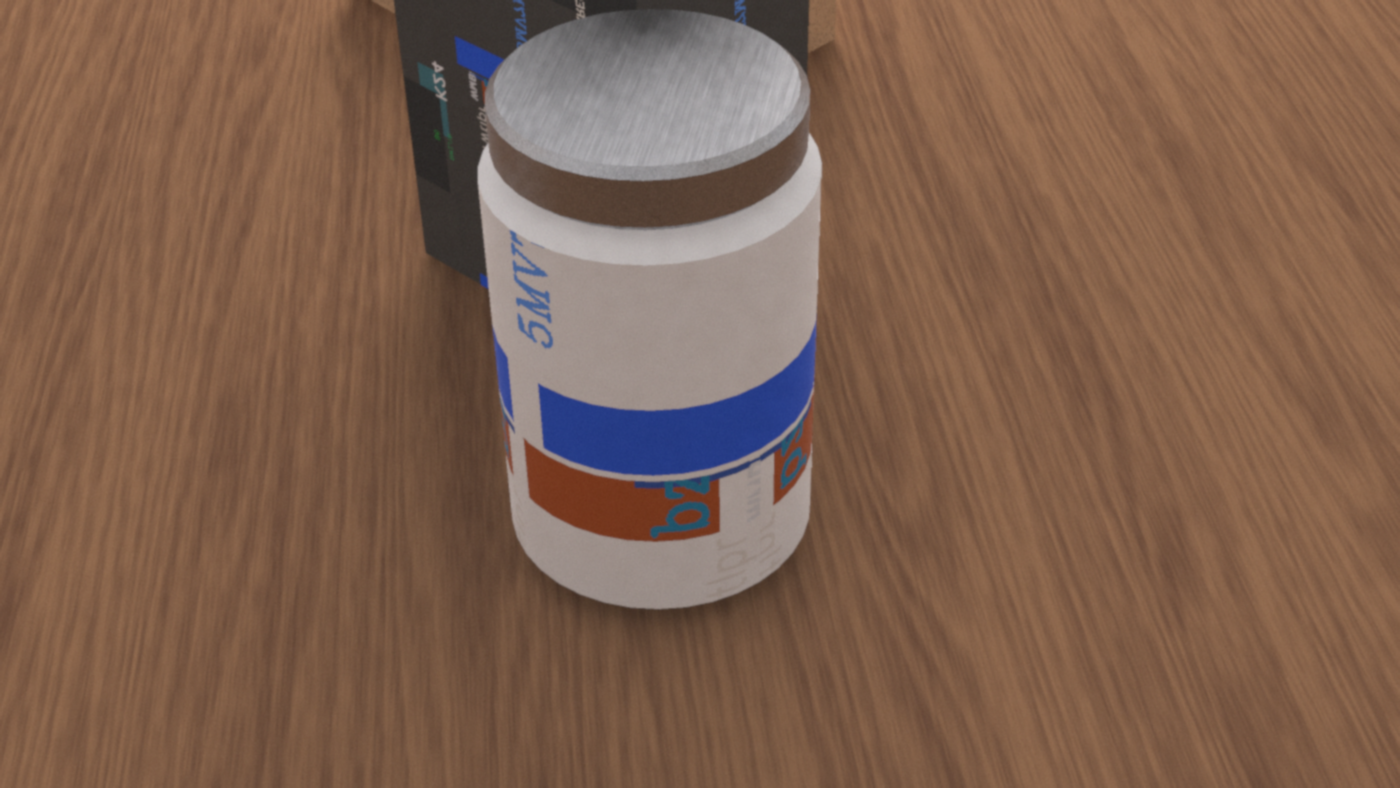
Tell me how far into the scene the jar @ (653, 301) sits, measured from the camera. Use centimetres. Reply in plain English. Along the camera's viewing axis, the jar @ (653, 301) is 38.2 cm out.
How far away does point (1366, 362) sit from the point where this was shot (centimetres)? Reply in plain English. Judging by eye, point (1366, 362) is 51.5 cm from the camera.
From where the camera sits, does point (65, 386) lie nearer than point (800, 362)? Nope.
Estimate, in the real 3D scene, the distance from point (441, 183) to the jar @ (653, 301). Use centimetres. Reply in plain English. The vector from point (441, 183) to the jar @ (653, 301) has a length of 16.9 cm.
